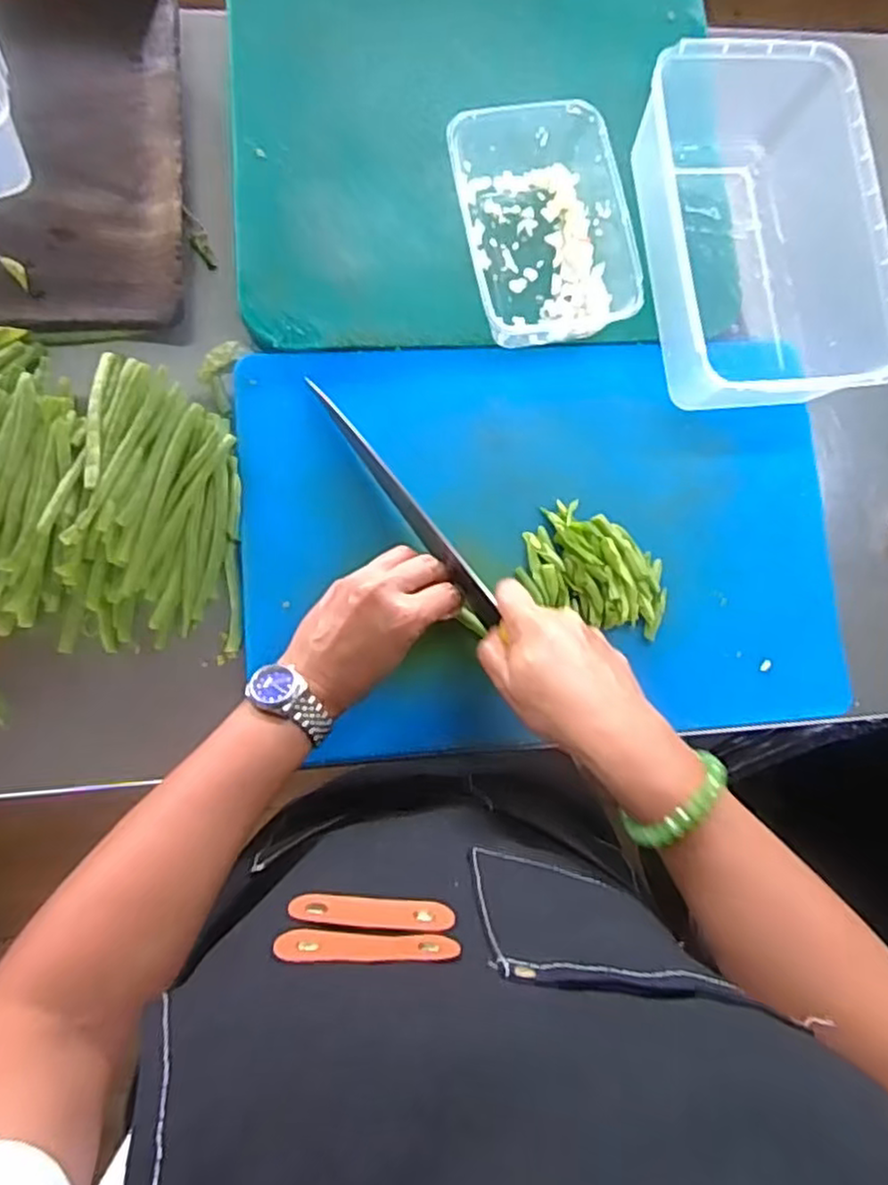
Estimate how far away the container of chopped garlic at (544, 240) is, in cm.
53.2
